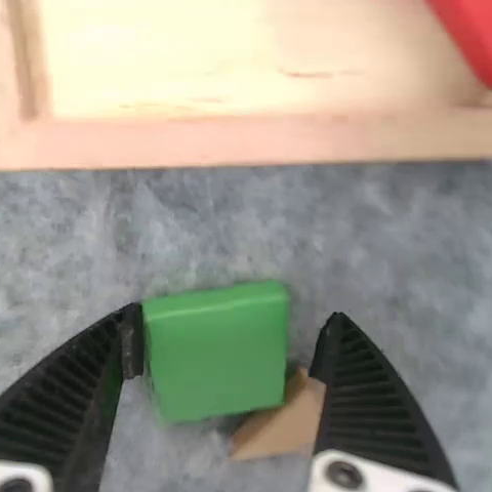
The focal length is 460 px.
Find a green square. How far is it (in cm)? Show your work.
Pixel: (215, 349)
Edges: (148, 363), (287, 341)
Apparent size = √((287 - 148)² + (363 - 341)²) = 141 px
True size ≈ 3.6 cm
Depth = focal length × true size / apparent size = 460 × 3.6 / 141 = 11.7 cm
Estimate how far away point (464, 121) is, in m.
0.098
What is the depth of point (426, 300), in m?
0.123
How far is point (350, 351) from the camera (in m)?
0.105
